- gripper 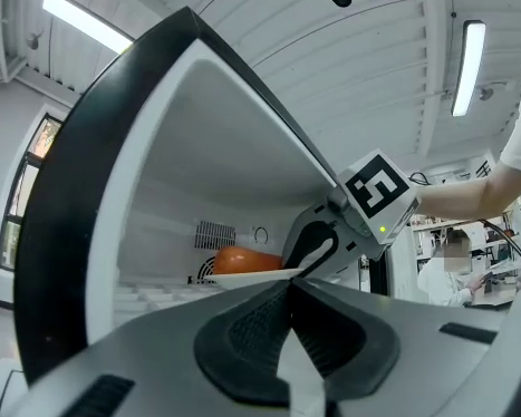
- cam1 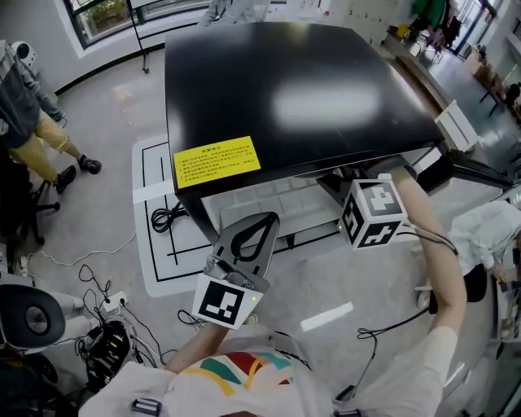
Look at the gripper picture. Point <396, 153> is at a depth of 237.5 cm.
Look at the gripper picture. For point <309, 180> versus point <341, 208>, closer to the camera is point <341, 208>.
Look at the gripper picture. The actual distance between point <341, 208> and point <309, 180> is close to 6.2 cm.
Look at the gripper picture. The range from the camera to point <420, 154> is 214.1 cm.
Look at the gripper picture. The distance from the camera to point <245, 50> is 123.2 cm.
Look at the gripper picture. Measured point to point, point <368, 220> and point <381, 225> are 1.4 cm apart.
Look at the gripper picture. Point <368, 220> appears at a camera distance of 15.2 cm.
